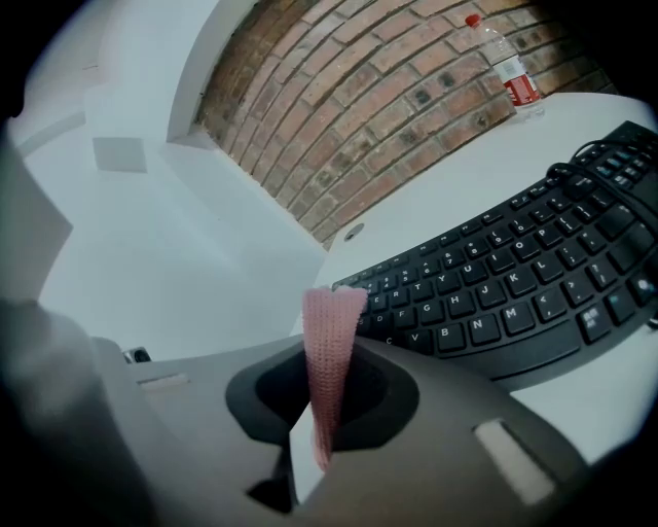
| point x=341, y=134 camera depth | 33.0cm. |
| line length point x=199, y=223 to point x=242, y=325 | 31.1cm. |
| depth at point x=304, y=261 | 52.9cm. |
| viewer distance to point x=298, y=374 | 7.5cm. |
| sensor-to-point x=199, y=223 distance | 36.2cm. |
| distance camera to point x=271, y=243 | 47.4cm. |
| front-most of point x=242, y=325, point x=355, y=297 | Point x=355, y=297. |
